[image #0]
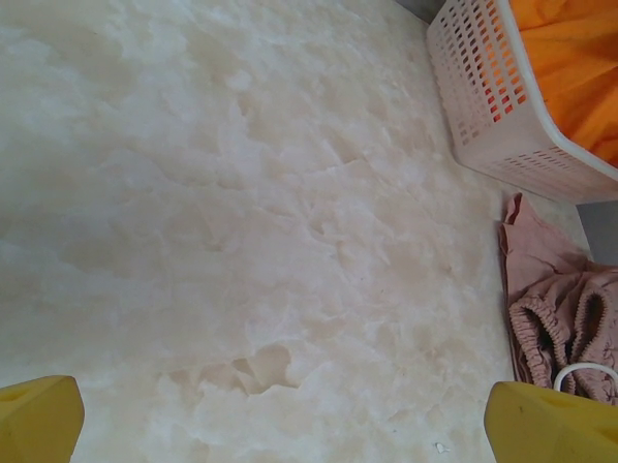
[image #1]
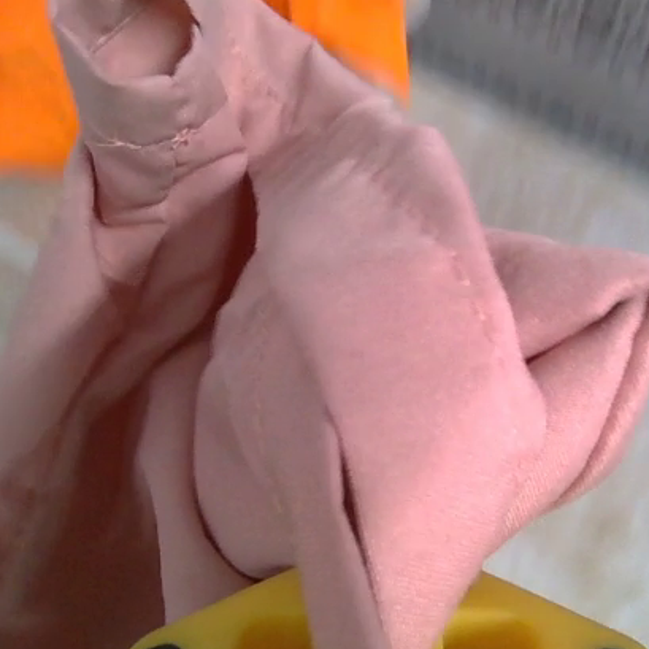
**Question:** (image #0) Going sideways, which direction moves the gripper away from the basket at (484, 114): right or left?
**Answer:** left

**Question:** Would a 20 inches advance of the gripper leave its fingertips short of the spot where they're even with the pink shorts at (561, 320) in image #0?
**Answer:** no

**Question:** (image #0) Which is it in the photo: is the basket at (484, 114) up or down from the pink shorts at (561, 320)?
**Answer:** up

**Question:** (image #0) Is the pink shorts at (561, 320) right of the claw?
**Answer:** yes

